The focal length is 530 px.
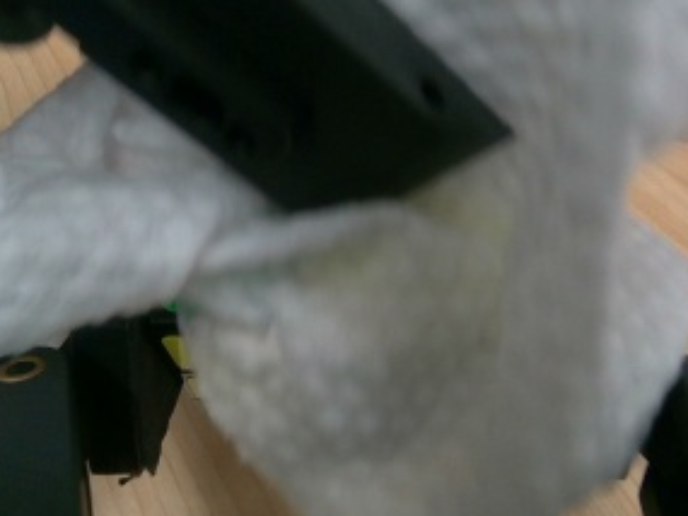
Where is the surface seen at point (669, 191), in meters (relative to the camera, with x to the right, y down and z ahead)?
(0.140, -0.029, 0.243)

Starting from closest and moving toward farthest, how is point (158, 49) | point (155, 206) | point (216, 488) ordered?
point (158, 49), point (155, 206), point (216, 488)

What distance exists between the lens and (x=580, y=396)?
2.70 inches

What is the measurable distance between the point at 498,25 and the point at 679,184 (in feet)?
0.778

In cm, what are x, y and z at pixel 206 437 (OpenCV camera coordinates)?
(-4.2, 5.4, 15.6)

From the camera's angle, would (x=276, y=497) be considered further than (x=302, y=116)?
Yes

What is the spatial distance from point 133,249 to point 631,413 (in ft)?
0.208

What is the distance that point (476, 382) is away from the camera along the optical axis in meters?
0.076

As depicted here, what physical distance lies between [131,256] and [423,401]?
4.6 centimetres

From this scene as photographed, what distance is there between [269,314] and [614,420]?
4.6 centimetres

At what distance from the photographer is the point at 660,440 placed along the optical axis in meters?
0.070

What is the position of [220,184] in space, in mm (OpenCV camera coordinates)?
(-16, -9, 65)

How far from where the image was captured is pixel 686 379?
0.067m

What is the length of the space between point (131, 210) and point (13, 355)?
2.7 centimetres

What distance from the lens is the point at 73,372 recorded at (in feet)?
0.229

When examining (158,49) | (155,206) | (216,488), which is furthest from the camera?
(216,488)

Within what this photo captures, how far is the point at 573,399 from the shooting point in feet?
0.225

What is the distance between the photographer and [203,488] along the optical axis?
14.9 cm

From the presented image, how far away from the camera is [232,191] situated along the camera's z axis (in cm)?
6.5

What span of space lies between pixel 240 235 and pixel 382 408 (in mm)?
33

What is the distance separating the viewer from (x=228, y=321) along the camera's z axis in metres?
0.075

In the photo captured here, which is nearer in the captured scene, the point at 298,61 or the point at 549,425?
the point at 298,61
